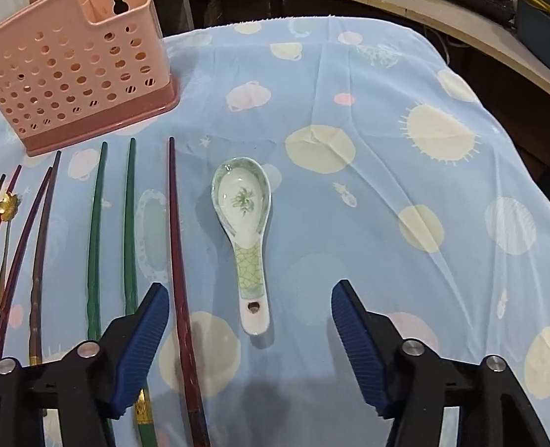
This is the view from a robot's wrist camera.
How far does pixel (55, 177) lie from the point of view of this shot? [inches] 8.8 inches.
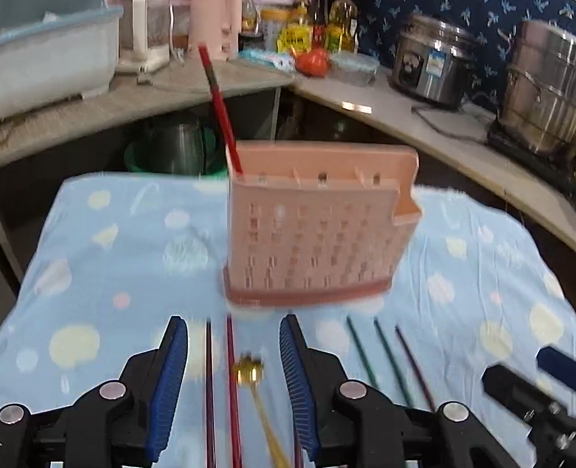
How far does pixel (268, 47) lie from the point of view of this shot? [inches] 40.1 inches.
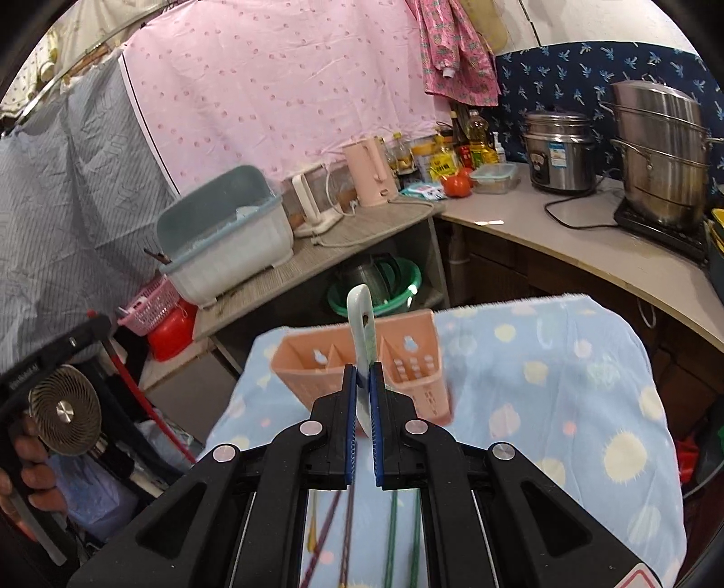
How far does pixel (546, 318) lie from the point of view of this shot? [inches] 14.6 inches.
